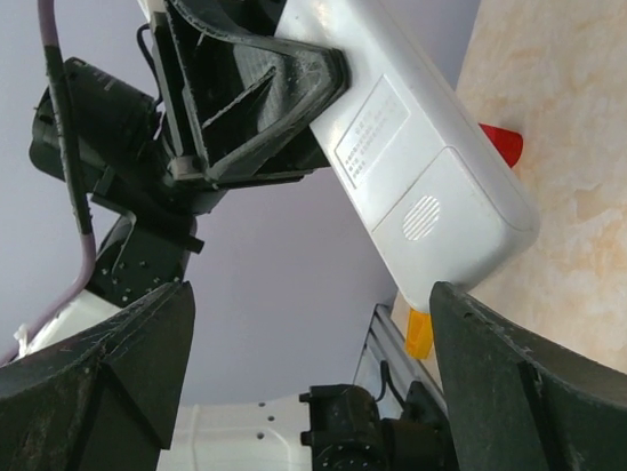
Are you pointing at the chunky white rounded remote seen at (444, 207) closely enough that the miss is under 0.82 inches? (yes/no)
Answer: No.
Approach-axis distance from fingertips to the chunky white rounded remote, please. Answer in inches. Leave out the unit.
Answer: 0.6
